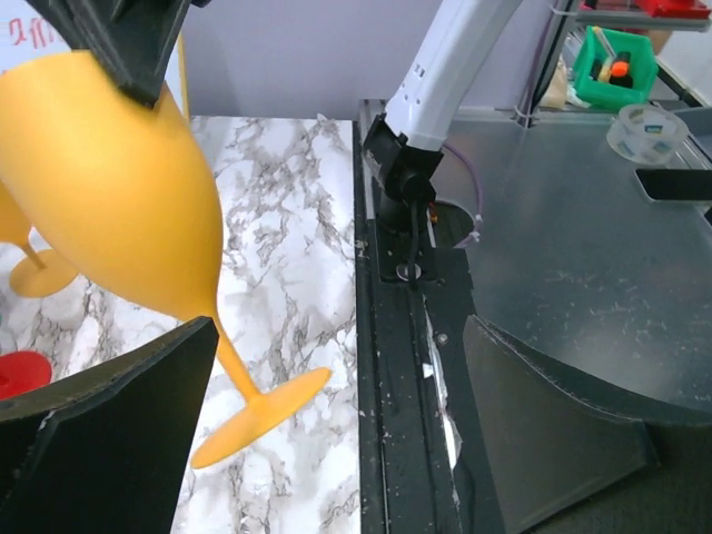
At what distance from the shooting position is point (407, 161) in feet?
1.54

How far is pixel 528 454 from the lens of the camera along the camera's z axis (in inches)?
3.76

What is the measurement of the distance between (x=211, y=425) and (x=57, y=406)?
37.4 cm

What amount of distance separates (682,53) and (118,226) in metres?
3.36

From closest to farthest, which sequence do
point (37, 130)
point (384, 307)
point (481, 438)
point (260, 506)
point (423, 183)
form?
point (37, 130) < point (260, 506) < point (481, 438) < point (423, 183) < point (384, 307)

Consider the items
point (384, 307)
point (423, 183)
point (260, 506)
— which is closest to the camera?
point (260, 506)

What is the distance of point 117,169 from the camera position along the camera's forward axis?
0.17m

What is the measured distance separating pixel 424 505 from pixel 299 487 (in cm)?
11.2

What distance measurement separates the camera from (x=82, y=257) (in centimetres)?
17.7

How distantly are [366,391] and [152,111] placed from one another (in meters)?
0.34

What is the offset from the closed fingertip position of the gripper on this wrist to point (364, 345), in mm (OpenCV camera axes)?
(12, 61, 332)

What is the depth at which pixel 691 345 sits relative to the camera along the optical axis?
0.51 meters

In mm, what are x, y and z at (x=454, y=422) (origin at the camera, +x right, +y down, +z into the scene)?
(94, 148, 430)

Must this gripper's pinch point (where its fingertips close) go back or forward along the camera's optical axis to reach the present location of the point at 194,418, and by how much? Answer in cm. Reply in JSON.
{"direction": "back", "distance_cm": 2.0}

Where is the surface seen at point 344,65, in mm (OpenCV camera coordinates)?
(-26, -355, 743)

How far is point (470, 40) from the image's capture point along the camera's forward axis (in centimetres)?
39.6

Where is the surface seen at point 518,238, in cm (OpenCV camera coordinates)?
(21.9, -4.7, 59.9)

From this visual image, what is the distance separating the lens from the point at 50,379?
43.5 centimetres

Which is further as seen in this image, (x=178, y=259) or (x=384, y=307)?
(x=384, y=307)

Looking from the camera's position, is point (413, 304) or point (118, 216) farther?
point (413, 304)

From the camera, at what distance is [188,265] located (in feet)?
0.62

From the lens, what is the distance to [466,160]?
70.2 cm

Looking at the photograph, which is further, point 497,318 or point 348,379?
point 497,318

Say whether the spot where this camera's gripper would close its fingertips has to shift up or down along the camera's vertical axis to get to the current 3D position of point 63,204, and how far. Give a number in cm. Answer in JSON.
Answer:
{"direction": "up", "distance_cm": 4.5}

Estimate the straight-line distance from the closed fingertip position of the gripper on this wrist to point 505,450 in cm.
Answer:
6.4

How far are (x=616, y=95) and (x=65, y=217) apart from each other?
914mm

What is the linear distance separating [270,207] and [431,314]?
0.887ft
